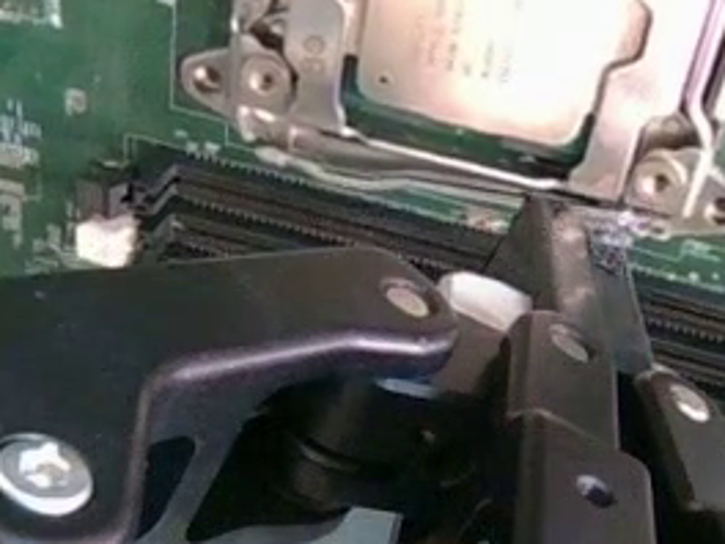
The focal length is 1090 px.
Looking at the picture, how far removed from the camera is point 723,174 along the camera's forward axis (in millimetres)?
183

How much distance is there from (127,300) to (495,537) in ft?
0.12

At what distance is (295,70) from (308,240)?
0.03 metres

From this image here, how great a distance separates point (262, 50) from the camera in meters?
0.19

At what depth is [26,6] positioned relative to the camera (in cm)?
20.3

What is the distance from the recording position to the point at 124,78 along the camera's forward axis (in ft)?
0.67

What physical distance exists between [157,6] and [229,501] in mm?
115

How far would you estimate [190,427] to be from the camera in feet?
0.31

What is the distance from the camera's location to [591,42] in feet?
0.56

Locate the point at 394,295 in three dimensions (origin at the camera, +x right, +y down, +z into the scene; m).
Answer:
(0.003, 0.003, 0.113)

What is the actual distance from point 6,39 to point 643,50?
0.378 feet

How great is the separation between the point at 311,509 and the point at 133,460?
35 mm

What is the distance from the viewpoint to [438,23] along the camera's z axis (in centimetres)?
17.5

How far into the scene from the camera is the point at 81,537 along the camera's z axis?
2.76 inches

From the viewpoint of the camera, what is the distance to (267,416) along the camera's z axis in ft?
0.36

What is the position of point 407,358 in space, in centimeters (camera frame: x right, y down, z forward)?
(0.5, 0.9, 10.7)

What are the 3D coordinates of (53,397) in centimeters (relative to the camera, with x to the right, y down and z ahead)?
(-2.2, 0.9, 8.0)

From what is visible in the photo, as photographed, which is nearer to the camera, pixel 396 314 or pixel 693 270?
pixel 396 314

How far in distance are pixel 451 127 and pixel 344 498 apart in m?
0.09
